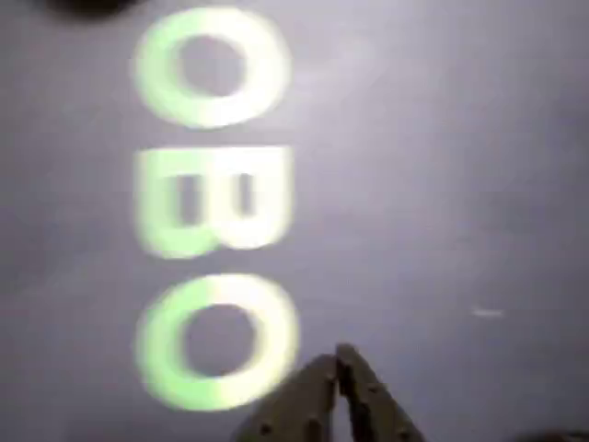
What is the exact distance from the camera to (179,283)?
95mm

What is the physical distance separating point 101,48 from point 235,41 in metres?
0.038

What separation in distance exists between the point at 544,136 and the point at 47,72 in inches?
6.72

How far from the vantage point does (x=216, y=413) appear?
0.097m

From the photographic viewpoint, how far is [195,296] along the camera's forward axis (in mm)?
96

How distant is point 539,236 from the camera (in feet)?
0.405

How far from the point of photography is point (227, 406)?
0.098 meters

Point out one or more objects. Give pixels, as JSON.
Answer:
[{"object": "green lettering", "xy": [213, 195]}]

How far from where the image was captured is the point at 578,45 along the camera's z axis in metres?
0.130

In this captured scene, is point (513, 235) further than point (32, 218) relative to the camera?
Yes

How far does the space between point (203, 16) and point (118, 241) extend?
7.2cm

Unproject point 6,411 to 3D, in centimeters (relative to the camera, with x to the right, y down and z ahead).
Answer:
(-7.8, 5.1, 8.4)

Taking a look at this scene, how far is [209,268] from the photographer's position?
97mm

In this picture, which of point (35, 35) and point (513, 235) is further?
point (513, 235)

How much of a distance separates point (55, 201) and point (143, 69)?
45 millimetres

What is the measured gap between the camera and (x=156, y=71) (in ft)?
0.308

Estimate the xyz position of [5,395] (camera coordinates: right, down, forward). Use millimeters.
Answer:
(-78, 46, 84)
